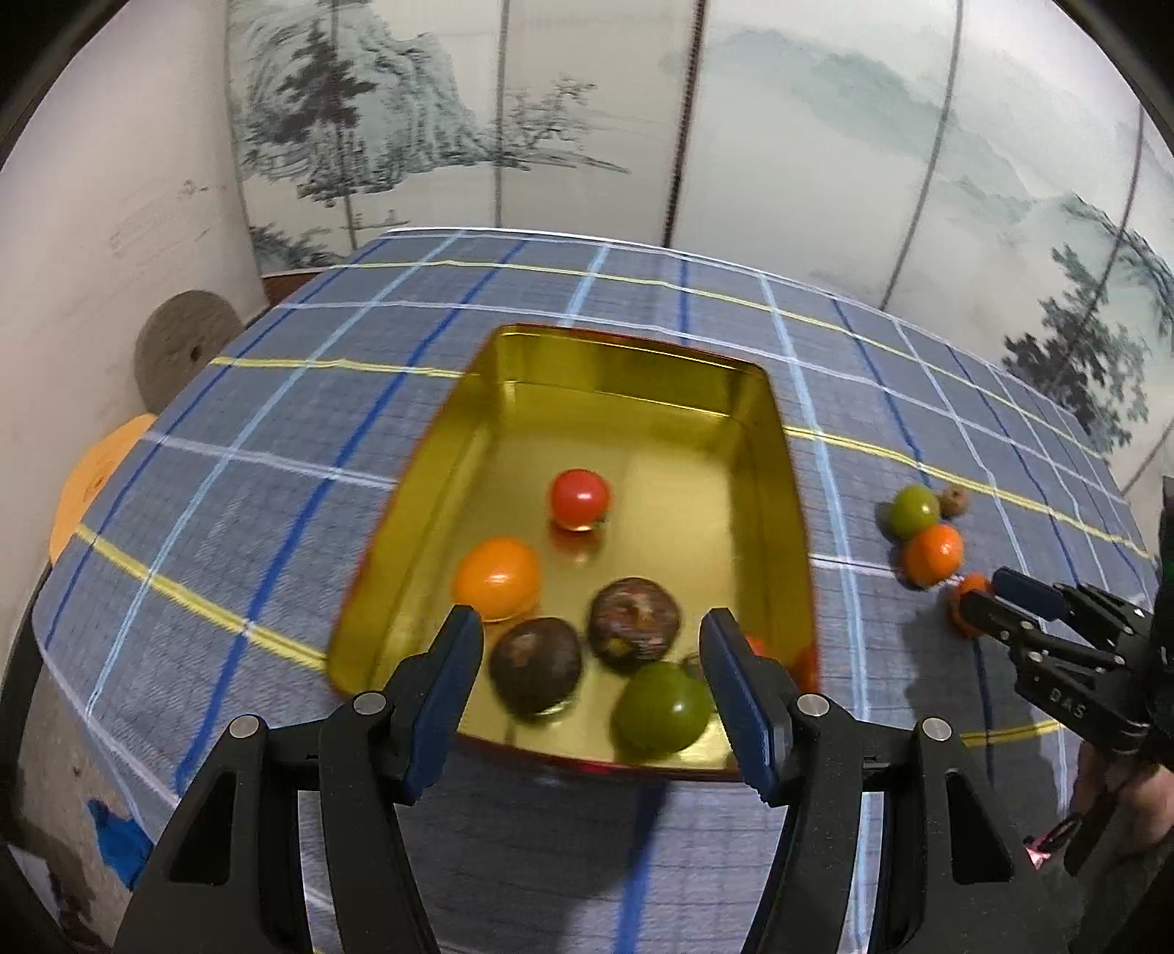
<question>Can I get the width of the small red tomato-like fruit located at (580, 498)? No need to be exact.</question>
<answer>1 inch</answer>
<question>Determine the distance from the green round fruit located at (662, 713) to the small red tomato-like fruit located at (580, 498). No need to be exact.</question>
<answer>4 inches</answer>
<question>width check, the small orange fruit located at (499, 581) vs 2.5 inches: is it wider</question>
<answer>No</answer>
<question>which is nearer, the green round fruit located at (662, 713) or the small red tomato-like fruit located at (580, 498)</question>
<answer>The green round fruit</answer>
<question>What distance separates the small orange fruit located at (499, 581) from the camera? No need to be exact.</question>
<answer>7 inches</answer>
